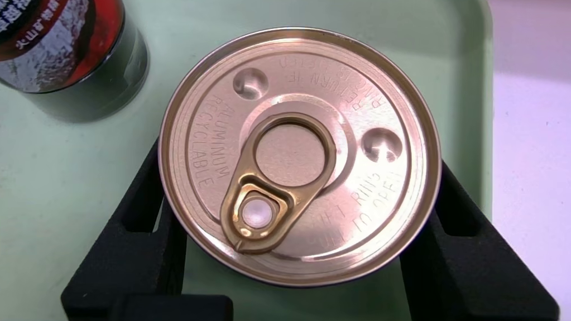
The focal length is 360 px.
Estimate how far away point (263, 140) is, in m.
0.09
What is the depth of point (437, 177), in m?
0.08
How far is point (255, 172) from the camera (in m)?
0.08
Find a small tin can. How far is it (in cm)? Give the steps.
Pixel: (302, 161)
Edges: (160, 170), (438, 143)
Size in the image = √((438 - 160)² + (170 - 143)²) = 279 px
True size ≈ 6.7 cm
Depth = focal length × true size / size in the image = 360 × 6.7 / 279 = 8.6 cm
